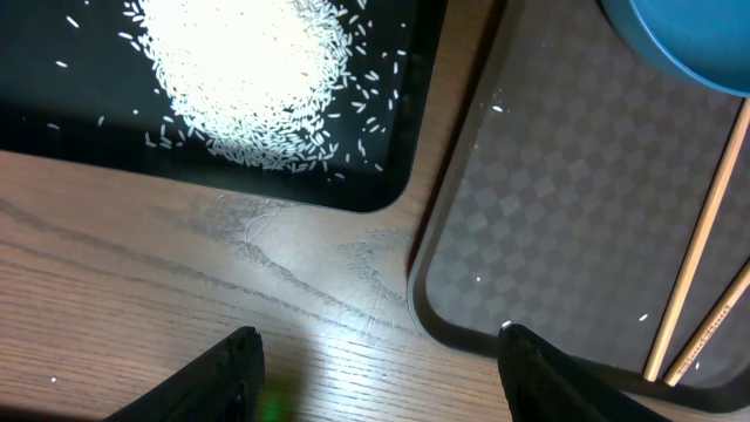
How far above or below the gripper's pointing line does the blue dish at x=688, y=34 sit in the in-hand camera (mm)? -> Roughly 68 mm up.
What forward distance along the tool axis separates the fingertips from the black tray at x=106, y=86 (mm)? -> Estimated 157 mm.
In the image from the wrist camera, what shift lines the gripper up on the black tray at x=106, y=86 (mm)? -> Jog 157 mm left and 42 mm up.
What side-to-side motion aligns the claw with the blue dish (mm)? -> 194 mm right to line up with the blue dish.
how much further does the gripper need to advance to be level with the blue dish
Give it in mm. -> 190 mm from the fingertips.
